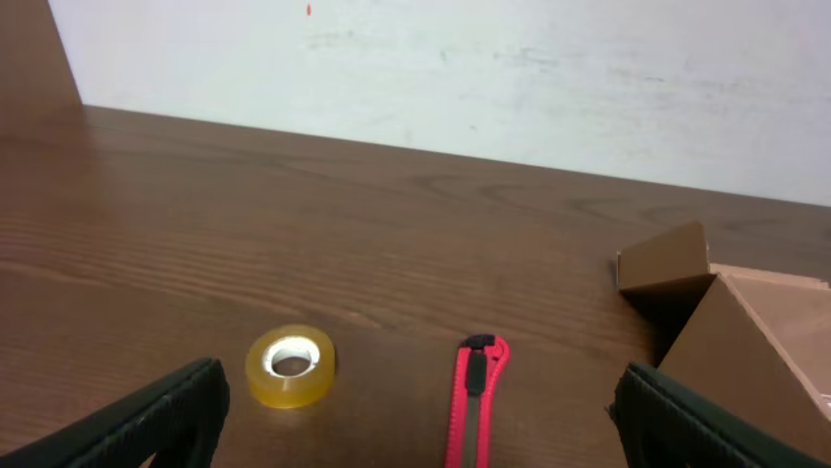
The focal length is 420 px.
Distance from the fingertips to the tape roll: 215 millimetres.
